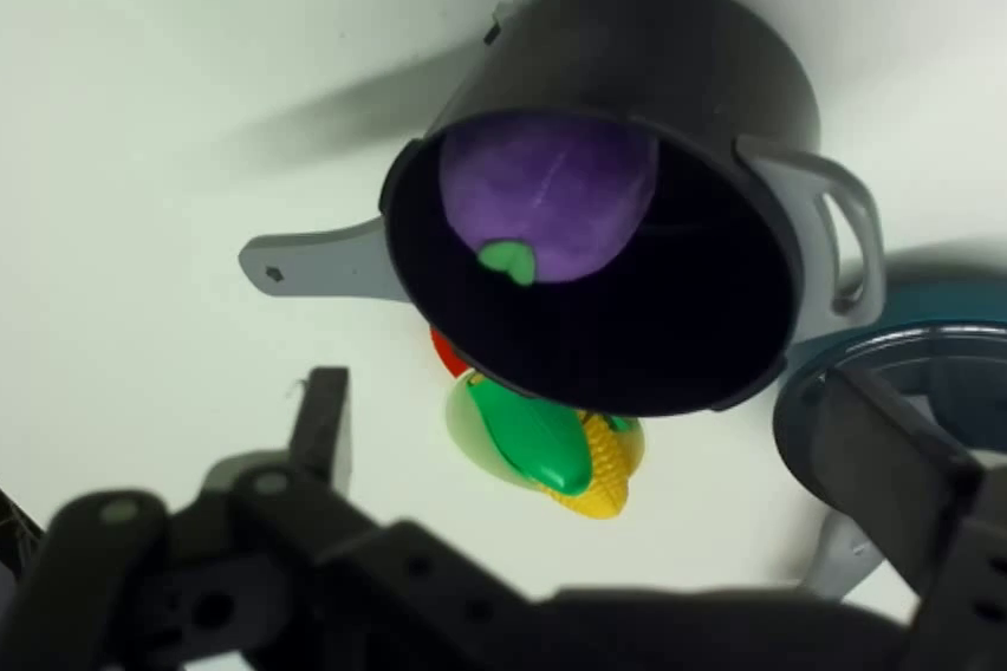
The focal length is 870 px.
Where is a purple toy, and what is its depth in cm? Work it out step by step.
Position in the image: (547, 175)
Opposite edges: (442, 199), (650, 199)
Size in the image = 650 - 442 = 208 px
Physical size ~ 5.8 cm
Distance from the camera = focal length * physical size / size in the image = 870 * 5.8 / 208 = 24.3 cm
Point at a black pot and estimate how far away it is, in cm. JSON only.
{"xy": [642, 340], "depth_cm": 27.2}
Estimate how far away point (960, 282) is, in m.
0.29
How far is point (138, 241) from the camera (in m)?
0.42
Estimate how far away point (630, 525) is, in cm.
42.9
